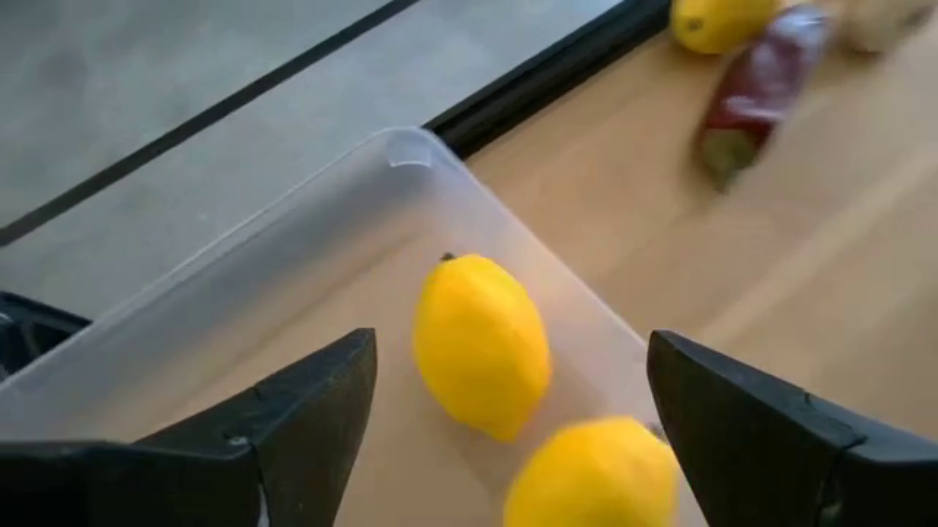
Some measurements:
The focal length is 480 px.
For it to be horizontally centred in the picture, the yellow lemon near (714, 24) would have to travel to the left.
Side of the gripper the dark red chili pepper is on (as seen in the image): right
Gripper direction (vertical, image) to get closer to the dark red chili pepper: up.
